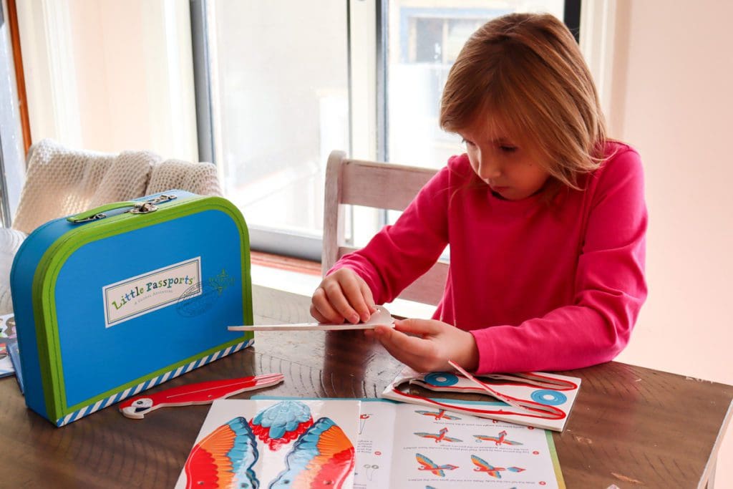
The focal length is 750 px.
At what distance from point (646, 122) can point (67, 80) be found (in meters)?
1.71

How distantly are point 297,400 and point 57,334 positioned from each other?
258 millimetres

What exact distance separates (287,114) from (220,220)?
1.37m

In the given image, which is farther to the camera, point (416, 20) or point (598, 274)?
point (416, 20)

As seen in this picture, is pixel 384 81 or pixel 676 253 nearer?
pixel 676 253

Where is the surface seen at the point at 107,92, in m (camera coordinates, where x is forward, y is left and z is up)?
(2.42, 0.84, 0.49)

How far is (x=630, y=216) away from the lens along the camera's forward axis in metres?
1.00

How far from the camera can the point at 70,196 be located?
1.77 m

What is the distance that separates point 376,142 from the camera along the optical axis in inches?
80.9

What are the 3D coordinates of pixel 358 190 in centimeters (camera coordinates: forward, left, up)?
(131, 1, 10)

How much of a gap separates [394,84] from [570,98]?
42.6 inches

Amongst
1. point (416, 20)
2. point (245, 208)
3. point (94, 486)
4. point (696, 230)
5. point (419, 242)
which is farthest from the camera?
point (245, 208)

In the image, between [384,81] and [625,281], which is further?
[384,81]

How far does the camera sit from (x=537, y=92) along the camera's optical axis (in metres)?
0.96

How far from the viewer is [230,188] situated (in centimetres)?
245

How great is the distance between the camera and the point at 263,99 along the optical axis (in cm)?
227

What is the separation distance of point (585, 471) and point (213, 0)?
6.48ft

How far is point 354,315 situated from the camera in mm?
919

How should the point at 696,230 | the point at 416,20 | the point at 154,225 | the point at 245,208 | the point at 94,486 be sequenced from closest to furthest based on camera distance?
the point at 94,486 → the point at 154,225 → the point at 696,230 → the point at 416,20 → the point at 245,208

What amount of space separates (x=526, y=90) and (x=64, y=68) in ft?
5.87

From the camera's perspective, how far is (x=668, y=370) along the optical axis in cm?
160

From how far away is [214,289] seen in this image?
0.92 metres

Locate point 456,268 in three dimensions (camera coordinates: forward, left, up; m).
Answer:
(1.20, -0.14, -0.04)
